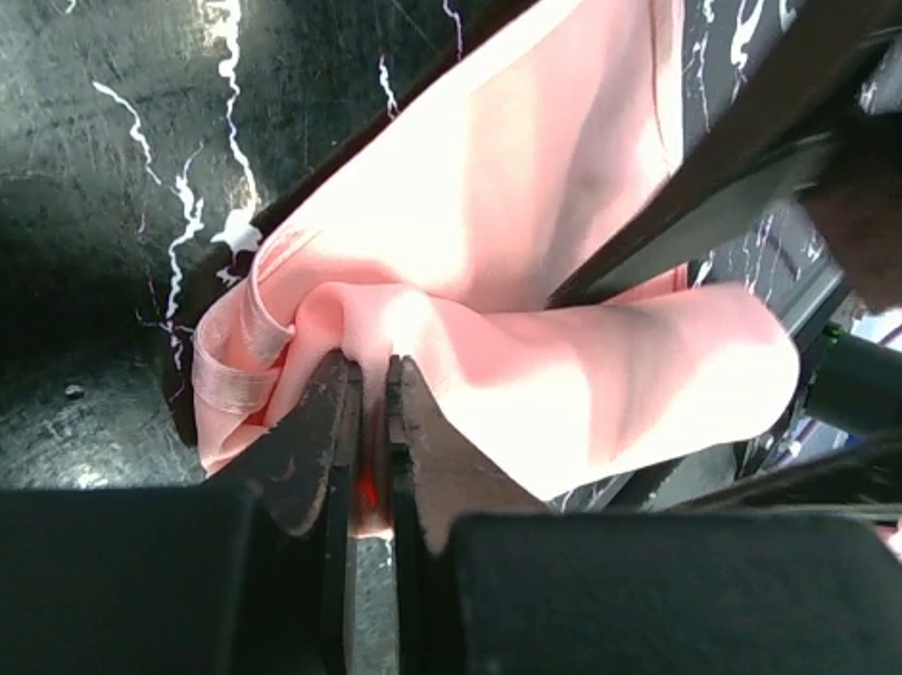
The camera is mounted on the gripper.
**Question:** State the distance between the gripper fingertips and the pink napkin near 430,252. In centimeters, please. Tell me briefly.
**Answer:** Roughly 3.9 centimetres.

